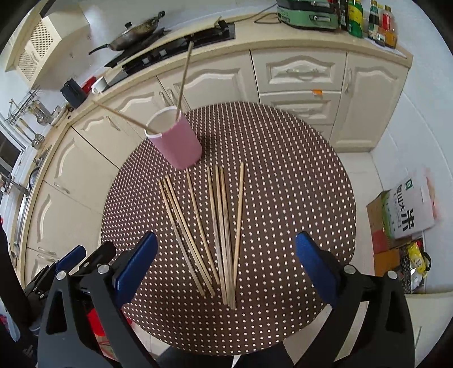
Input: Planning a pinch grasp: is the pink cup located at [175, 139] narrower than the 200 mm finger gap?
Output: Yep
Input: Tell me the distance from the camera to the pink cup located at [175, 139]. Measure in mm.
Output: 294 mm
